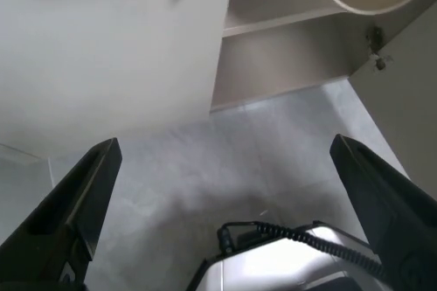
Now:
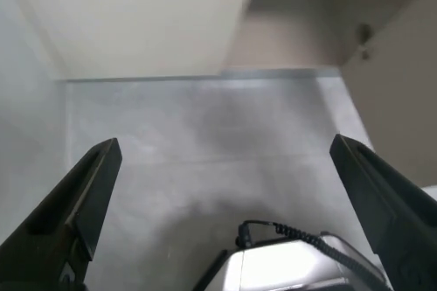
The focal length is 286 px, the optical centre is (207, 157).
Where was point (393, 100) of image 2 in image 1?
[424, 119]
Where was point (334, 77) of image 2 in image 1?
[343, 81]
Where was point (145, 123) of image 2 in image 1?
[136, 181]
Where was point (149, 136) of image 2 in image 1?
[143, 195]
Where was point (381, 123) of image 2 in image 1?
[410, 144]
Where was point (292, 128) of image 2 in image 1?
[303, 153]
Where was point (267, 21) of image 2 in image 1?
[254, 38]
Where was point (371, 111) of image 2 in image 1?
[395, 129]
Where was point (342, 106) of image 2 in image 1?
[358, 114]
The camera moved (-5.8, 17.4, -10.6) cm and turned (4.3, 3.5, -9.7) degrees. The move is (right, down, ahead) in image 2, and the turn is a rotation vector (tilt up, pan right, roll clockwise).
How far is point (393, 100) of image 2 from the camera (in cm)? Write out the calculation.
Match in image 1: (424, 119)
Lens distortion: small
Without the rotation = (424, 119) rotated by (-4.3, -3.5, 9.7) degrees = (399, 176)
Shift in y = 176 − 100 = 76 px
Pixels from centre = 176 − 157 = 19 px
Depth = (focal length × move down − pixels from centre × move ahead) ÷ shift = (286 × 17.4 − 19 × (-10.6)) ÷ 76 = (4976.4 − (-201.4)) ÷ 76 = 5177.8 ÷ 76 = 68.1 cm
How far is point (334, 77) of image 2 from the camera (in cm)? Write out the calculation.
Match in image 1: (343, 81)
Lens distortion: small
Without the rotation = (343, 81) rotated by (-4.3, -3.5, 9.7) degrees = (329, 127)
Shift in y = 127 − 77 = 50 px
Pixels from centre = 127 − 157 = -30 px
Depth = (focal length × move down − pixels from centre × move ahead) ÷ shift = (286 × 17.4 − (-30) × (-10.6)) ÷ 50 = (4976.4 − 318) ÷ 50 = 4658.4 ÷ 50 = 93.2 cm
